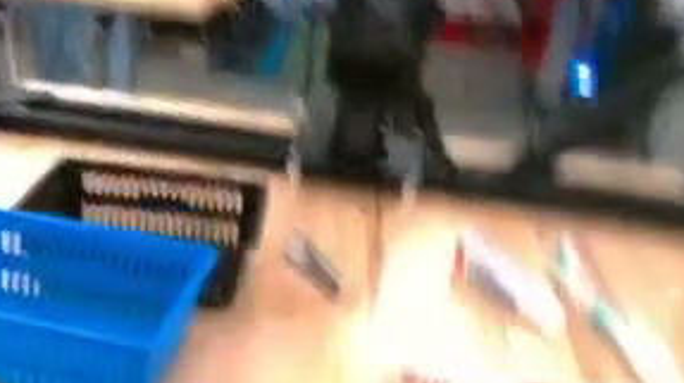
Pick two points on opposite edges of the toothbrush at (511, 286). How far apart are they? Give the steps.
Actual span ~ 9.9 cm
Endpoints: (455, 248), (563, 322)
Apparent span = sqrt((563 - 455)**2 + (322 - 248)**2) = 131 px
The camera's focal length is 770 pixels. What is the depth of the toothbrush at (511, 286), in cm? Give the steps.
Distance = focal length * actual span / apparent span = 770 * 9.9 / 131 = 58.2 cm
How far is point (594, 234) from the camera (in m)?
0.673
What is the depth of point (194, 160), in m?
0.728
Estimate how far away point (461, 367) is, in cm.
46.6
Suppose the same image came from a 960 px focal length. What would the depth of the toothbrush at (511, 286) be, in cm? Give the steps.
Distance = focal length * actual span / apparent span = 960 * 9.9 / 131 = 72.5 cm
